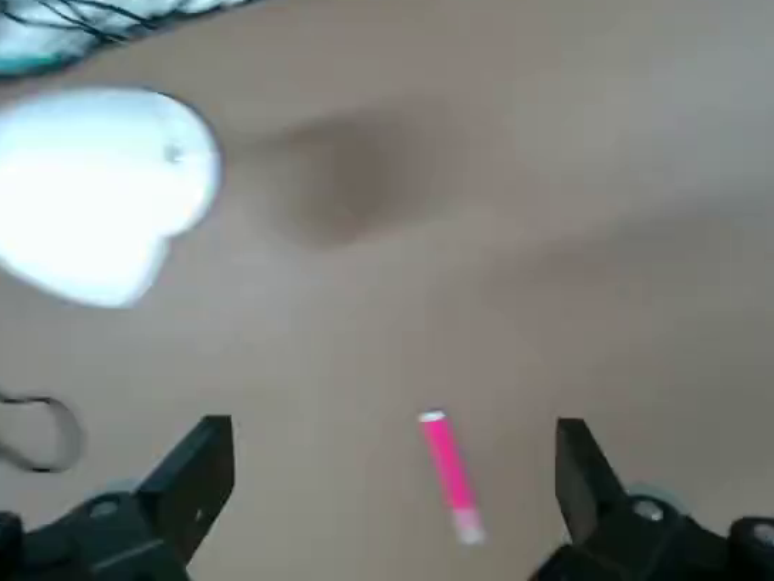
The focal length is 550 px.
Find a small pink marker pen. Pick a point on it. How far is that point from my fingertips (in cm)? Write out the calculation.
Where the fingertips would meet: at (398, 427), depth ≈ 15.6 cm
Small pink marker pen: at (450, 478), depth ≈ 53.1 cm
Ahead = object depth − fingertip depth = 53.1 − 15.6 = 37.5 cm
Right of the fingertips ≈ 3.1 cm
Down from the fingertips ≈ 17.2 cm
Total distance = √(ahead² + right² + down²) = √(37.5² + 3.1² + 17.2²) = 41.4 cm
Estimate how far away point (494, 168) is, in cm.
51.9
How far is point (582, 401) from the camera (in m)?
0.525
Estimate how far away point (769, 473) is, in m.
0.523
